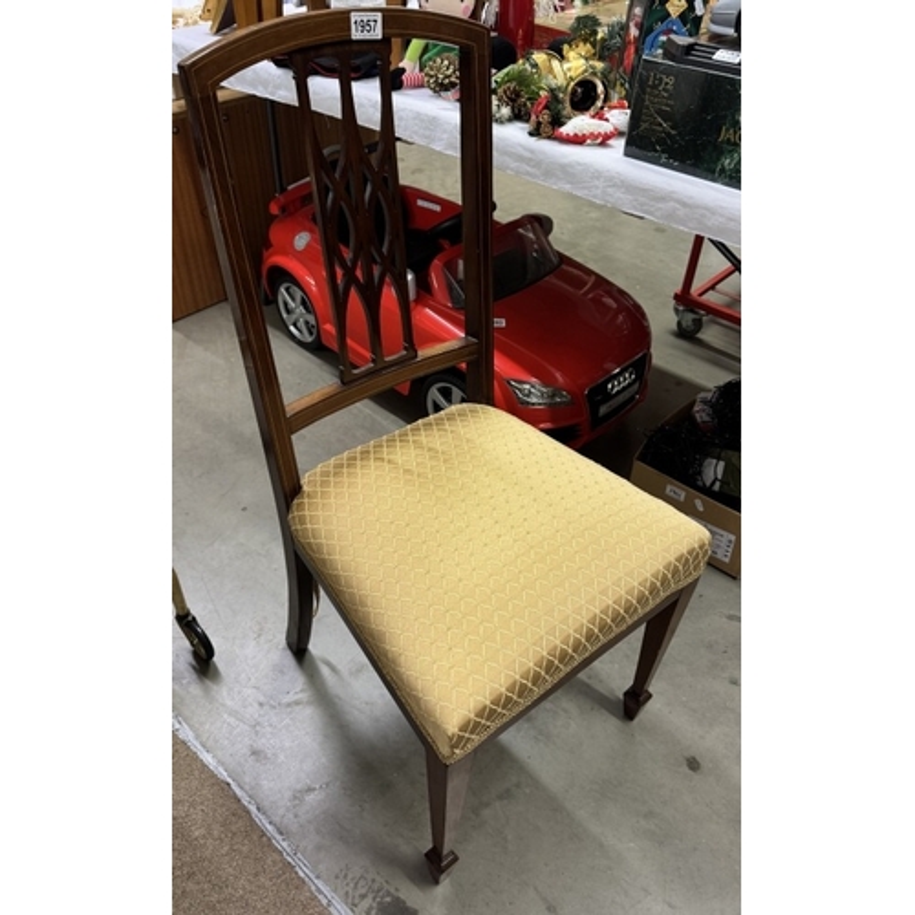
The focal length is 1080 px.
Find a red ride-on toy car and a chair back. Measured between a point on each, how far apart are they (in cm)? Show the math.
Red ride-on toy car: at (537, 315), depth ≈ 188.2 cm
Chair back: at (350, 207), depth ≈ 126.5 cm
Difference in the image plane ≈ 26.8 cm
Depth difference = 188.2 - 126.5 = 61.7 cm
Straight-line distance = √(difference in the image plane² + depth difference²) = √(26.8² + 61.7²) = 67.3 cm
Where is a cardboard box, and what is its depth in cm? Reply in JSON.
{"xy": [696, 507], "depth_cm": 171.9}
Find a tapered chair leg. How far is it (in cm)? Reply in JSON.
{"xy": [654, 652], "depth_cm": 146.3}
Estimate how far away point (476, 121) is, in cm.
128.1
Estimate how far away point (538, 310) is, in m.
1.89
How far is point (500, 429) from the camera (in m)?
1.43
